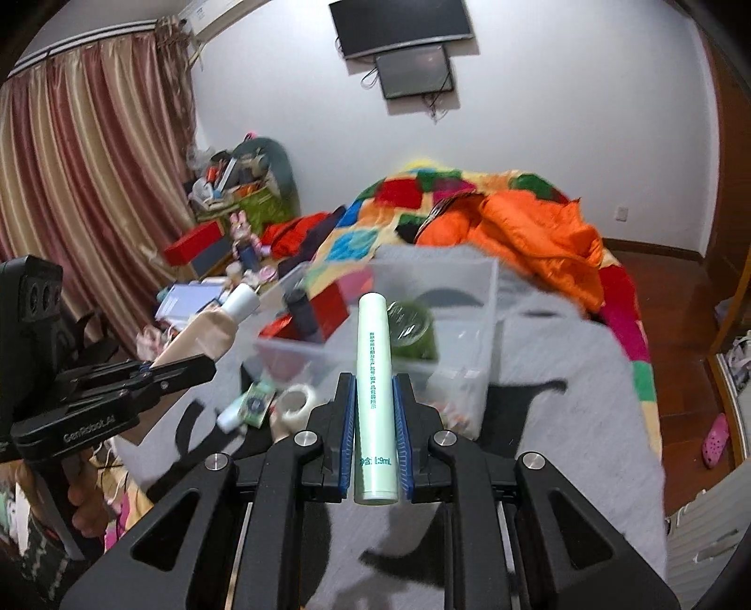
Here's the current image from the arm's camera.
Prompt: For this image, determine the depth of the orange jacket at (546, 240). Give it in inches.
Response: 17 inches

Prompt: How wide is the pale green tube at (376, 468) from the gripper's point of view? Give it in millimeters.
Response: 14 millimeters

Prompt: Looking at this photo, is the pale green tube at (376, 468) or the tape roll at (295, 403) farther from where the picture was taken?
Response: the tape roll

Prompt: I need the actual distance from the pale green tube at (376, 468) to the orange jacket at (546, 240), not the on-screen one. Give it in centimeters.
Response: 49 centimeters

